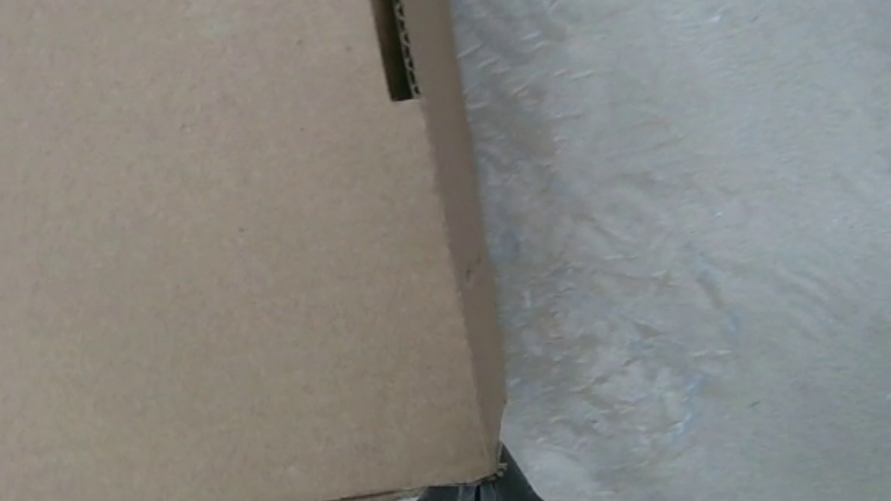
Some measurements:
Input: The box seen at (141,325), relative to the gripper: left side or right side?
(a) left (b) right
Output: a
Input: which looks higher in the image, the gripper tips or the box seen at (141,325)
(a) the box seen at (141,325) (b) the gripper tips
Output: a
